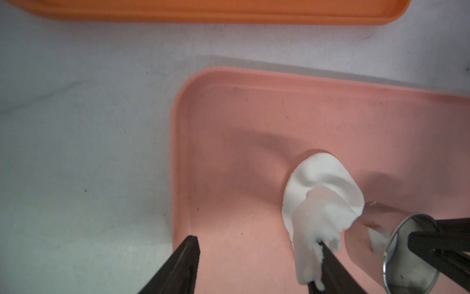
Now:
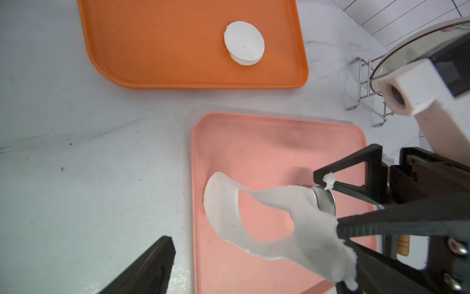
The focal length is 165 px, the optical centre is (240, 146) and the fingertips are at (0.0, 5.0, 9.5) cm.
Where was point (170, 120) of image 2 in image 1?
[137, 83]
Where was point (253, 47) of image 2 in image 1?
out of view
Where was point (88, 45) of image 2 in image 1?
out of view
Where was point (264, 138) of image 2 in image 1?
[312, 120]
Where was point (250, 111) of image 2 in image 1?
[290, 68]
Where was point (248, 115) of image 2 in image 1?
[286, 76]
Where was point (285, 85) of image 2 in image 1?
[361, 18]
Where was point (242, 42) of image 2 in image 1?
out of view
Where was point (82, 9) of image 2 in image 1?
out of view
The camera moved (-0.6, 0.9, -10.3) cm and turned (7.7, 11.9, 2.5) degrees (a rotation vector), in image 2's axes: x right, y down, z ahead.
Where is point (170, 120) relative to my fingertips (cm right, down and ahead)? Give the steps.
Match in image 1: (137, 83)
Lens distortion: small
With the camera's turn undone = (137, 83) rotated by (-7.7, -11.9, -2.5) degrees = (85, 105)
Disparity in x = 85 - 170 = -85 px
Pixels from centre = 85 - 240 = -155 px
Depth = (focal length * move right - pixels from centre * move ahead) / disparity = (165 * (-0.6) - (-155) * (-10.3)) / (-85) = (-99 - 1596.5) / (-85) = -1695.5 / (-85) = 19.9 cm
Right of the camera ~ -8.5 cm
Down from the camera ~ -3.0 cm
Offset = (right, down, depth) - fingertips = (-8.5, -3.0, 19.9) - (0.0, 5.0, 9.5) = (-8.5, -8.0, 10.4) cm
Would closing now pinch that exact spot? no
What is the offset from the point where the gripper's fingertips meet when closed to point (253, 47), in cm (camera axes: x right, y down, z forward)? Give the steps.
Match in image 1: out of view, so can't triangulate
Depth ~ 24.4 cm
Right of the camera ~ 2.0 cm
Down from the camera ~ -13.7 cm
Offset = (right, down, depth) - fingertips = (2.0, -13.7, 24.4) - (0.0, 5.0, 9.5) = (2.0, -18.7, 14.9) cm
Would closing now pinch that exact spot? no
